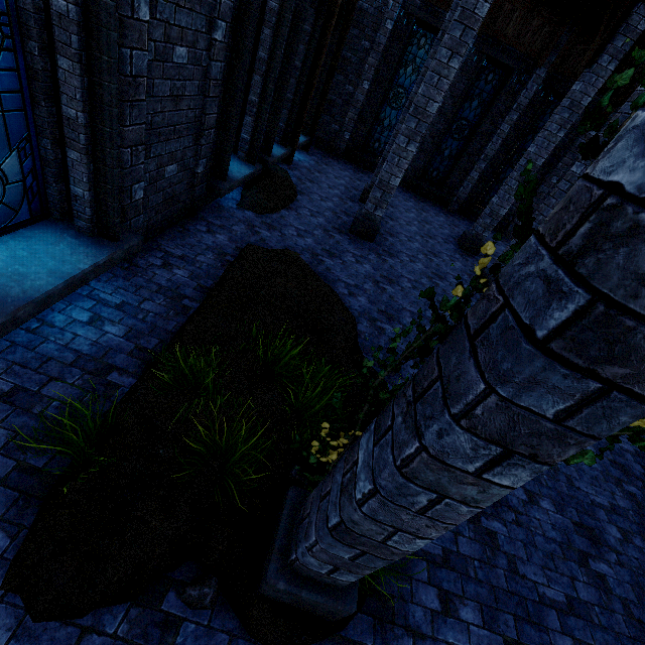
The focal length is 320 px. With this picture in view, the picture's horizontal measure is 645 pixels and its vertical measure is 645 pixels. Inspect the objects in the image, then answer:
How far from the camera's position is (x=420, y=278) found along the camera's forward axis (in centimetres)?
831

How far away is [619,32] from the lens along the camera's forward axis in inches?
313

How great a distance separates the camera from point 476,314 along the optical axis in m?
1.25

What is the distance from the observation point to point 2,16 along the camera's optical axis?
2584 mm

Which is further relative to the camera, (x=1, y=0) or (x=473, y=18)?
(x=473, y=18)

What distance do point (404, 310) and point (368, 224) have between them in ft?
9.78

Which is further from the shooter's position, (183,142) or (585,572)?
(183,142)

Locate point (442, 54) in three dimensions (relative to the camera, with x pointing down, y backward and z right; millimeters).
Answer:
(-5328, -6422, 2398)

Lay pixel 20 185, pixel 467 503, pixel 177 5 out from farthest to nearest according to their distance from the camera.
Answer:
pixel 177 5 → pixel 20 185 → pixel 467 503

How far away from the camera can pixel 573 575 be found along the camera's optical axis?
3.71 m

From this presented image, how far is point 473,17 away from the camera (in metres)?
6.04

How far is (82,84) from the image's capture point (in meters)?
2.96

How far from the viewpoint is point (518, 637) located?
3.03 m

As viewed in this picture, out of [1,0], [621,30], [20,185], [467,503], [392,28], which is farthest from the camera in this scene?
[392,28]

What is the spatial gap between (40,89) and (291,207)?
5.96 m

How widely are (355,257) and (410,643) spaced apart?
261 inches

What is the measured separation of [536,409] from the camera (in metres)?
1.02

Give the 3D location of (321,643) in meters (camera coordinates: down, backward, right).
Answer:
(2.48, -2.49, 0.00)

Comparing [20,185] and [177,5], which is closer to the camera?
[20,185]

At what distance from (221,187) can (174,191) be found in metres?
1.17

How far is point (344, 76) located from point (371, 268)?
10405mm

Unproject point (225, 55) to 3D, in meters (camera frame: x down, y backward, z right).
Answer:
(-4.19, -5.07, -1.53)

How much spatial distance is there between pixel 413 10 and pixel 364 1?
6.03ft
